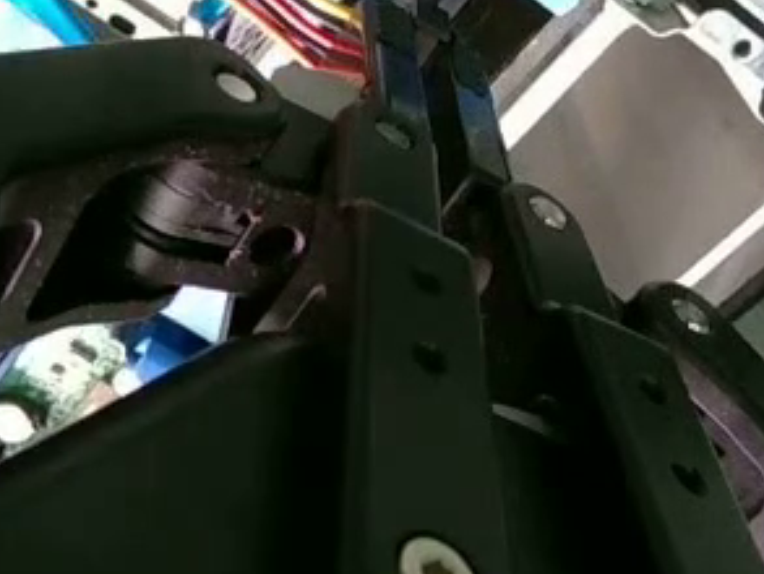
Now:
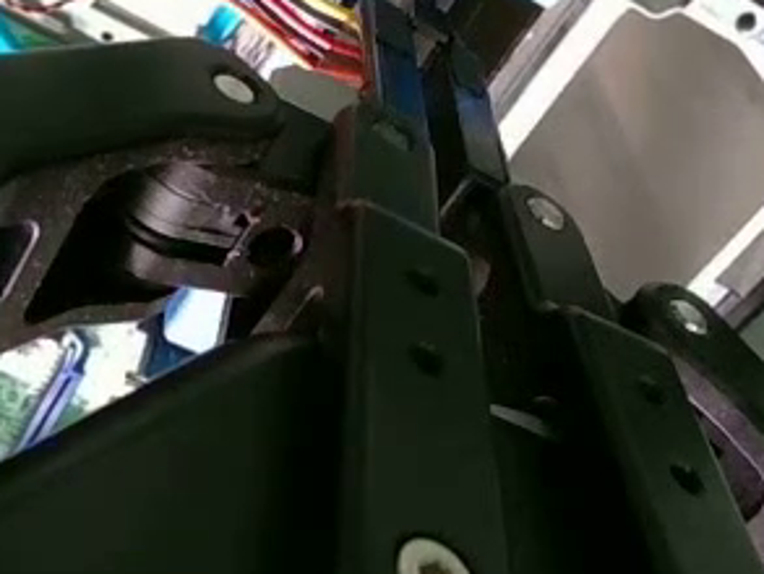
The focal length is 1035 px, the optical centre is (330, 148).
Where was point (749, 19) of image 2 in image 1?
[745, 46]
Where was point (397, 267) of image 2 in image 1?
on the gripper
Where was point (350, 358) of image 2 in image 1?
on the gripper
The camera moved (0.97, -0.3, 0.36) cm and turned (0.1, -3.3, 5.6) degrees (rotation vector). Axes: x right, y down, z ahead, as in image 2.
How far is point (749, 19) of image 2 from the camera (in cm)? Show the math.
Match in image 1: (745, 46)
Lens distortion: small
Corrected for the turn = (745, 46) rotated by (-0.1, 3.3, -5.6) degrees = (803, 1)
Shift in x = 803 - 749 = 54 px
Pixels from centre = 803 - 330 = 473 px
Depth = (focal length * move right - pixels from centre * move ahead) / shift = (1035 * 0.97 - 473 * 0.36) / 54 = (1003.95 - 170.28) / 54 = 833.67 / 54 = 15.4 cm
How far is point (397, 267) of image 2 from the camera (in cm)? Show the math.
Match in image 1: it moves with the camera, so can't triangulate
Depth by eye ~ 9.3 cm
